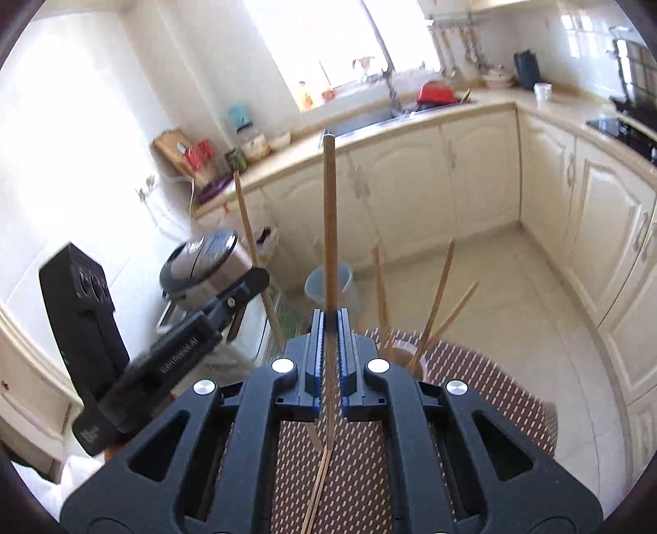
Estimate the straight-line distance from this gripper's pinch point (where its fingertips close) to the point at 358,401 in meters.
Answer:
0.06

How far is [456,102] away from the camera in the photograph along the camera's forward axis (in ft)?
3.09

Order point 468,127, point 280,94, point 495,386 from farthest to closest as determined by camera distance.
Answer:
point 280,94
point 468,127
point 495,386

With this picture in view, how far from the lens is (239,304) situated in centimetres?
15.5

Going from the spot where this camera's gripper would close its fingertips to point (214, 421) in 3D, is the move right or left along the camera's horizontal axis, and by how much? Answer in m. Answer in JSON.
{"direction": "left", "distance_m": 0.036}

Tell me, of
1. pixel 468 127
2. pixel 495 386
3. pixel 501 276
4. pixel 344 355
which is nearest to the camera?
pixel 344 355

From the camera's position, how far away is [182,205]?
1.13m

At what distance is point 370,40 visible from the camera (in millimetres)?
1151

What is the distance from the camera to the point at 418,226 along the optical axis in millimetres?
1227

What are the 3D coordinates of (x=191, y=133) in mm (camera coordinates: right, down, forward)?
(-829, -717, 1220)

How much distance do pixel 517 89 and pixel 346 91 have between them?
3.503 ft

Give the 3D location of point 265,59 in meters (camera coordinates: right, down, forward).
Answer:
(-0.379, -1.145, 1.131)

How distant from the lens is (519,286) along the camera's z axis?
0.98 m

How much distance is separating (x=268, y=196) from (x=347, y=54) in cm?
106.8

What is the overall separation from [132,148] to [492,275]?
1.89 meters

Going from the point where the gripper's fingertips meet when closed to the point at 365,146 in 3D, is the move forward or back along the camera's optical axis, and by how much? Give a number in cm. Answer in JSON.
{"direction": "forward", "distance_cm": 84.8}

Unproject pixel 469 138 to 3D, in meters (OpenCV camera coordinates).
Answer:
(0.618, -0.510, 0.913)

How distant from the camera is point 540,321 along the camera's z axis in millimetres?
808

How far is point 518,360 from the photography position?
29.70 inches

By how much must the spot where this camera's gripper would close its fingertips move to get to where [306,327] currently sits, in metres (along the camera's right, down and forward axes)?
(-0.128, 0.359, 1.170)

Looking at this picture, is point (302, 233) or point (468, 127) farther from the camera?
point (302, 233)

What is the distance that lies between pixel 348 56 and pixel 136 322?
179.5 cm

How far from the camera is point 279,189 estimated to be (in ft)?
3.66

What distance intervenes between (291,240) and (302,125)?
73.2 centimetres

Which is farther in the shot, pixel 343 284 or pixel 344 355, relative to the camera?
pixel 343 284

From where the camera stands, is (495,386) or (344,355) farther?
(495,386)

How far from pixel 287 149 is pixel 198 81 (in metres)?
0.71
